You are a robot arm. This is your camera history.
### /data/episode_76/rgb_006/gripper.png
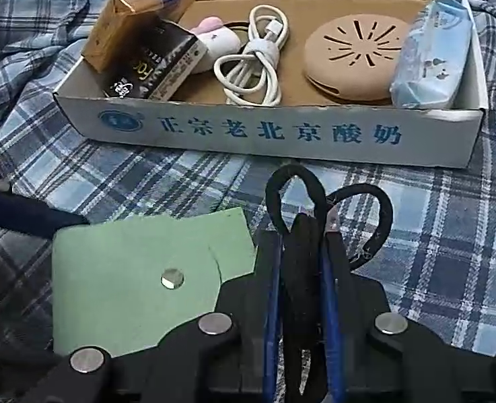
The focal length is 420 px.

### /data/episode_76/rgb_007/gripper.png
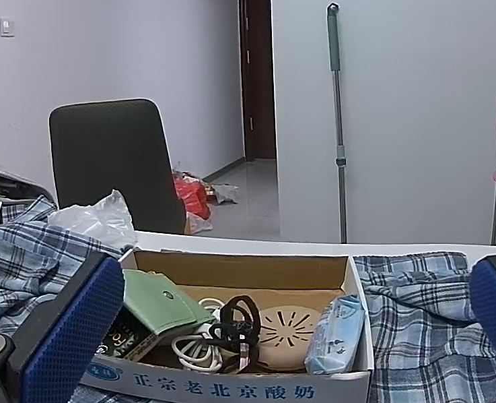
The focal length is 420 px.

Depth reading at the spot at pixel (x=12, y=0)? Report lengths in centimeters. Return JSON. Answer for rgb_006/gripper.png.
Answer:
{"answer_cm": 33.3}
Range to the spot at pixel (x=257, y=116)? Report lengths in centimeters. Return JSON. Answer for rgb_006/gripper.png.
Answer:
{"answer_cm": 19.1}
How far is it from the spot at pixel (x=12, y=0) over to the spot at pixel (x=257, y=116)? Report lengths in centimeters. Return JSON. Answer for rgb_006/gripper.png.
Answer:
{"answer_cm": 32.3}
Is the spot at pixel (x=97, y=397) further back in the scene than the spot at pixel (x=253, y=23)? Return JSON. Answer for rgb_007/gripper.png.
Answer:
{"answer": false}
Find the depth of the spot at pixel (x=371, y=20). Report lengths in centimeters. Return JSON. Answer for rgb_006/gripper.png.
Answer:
{"answer_cm": 25.1}
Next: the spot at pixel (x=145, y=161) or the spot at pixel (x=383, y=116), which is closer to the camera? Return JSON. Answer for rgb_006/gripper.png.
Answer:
{"answer": "spot at pixel (x=383, y=116)"}
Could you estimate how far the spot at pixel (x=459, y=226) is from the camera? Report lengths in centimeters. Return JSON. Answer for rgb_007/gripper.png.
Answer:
{"answer_cm": 136.4}
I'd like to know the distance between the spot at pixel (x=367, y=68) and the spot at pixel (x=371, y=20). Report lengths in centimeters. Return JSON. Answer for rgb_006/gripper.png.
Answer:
{"answer_cm": 5.7}
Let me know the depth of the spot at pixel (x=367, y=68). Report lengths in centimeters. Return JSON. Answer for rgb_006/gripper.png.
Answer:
{"answer_cm": 22.1}
